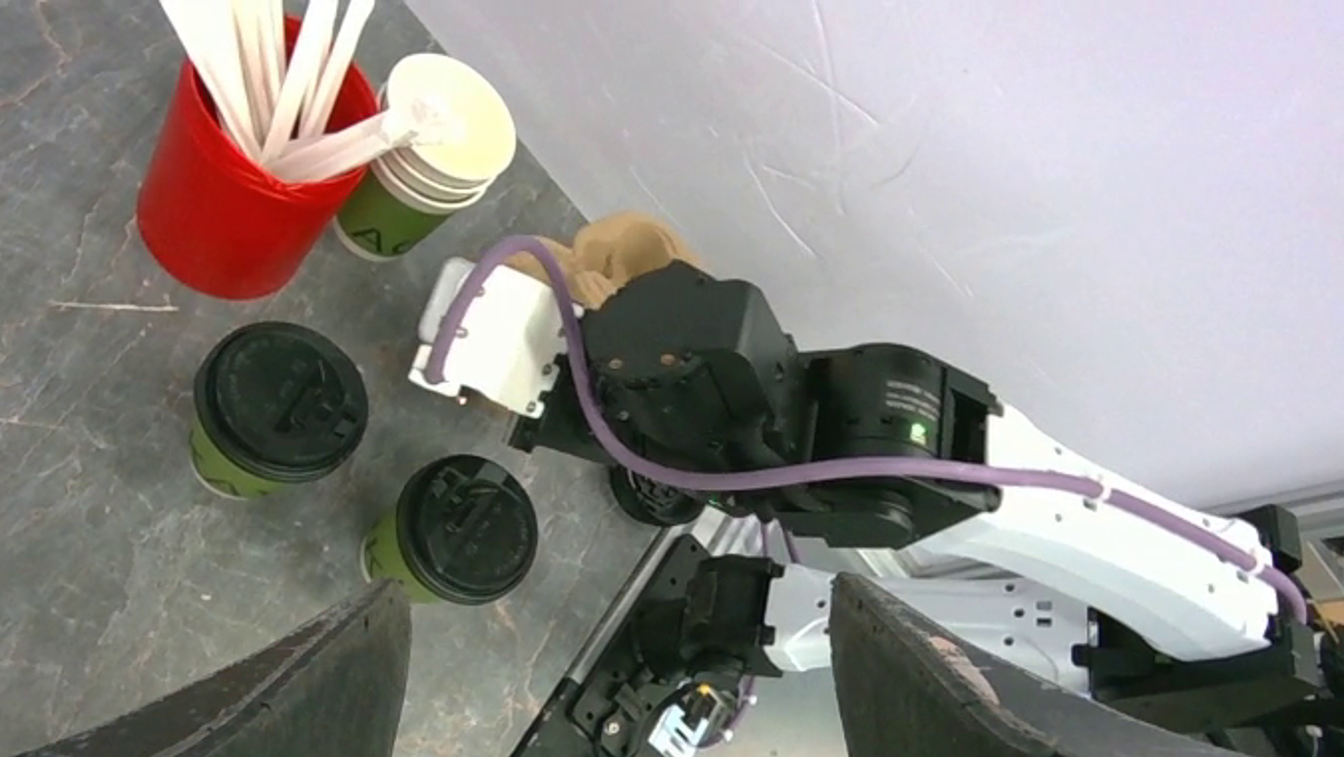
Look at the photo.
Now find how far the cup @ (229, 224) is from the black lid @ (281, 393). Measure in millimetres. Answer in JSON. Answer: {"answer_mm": 116}
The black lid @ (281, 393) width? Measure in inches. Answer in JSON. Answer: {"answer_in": 3.4}
